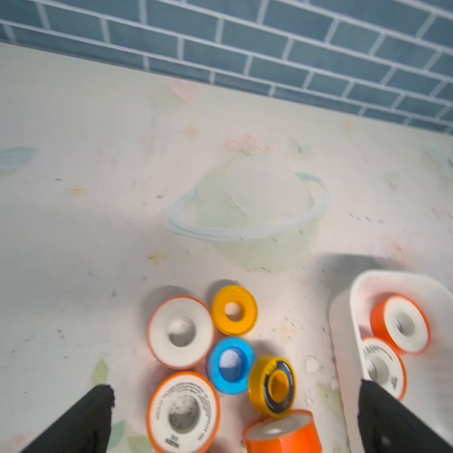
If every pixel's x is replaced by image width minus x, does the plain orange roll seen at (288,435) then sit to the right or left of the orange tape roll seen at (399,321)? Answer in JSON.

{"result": "right"}

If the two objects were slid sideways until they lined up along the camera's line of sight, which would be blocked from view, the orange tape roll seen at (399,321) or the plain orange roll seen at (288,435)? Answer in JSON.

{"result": "the orange tape roll"}

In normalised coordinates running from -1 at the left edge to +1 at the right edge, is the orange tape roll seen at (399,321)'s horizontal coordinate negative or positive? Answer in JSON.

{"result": "positive"}

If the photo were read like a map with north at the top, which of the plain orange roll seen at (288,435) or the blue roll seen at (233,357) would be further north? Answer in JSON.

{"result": "the blue roll"}

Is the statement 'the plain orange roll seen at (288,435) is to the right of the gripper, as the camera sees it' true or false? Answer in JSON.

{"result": "true"}

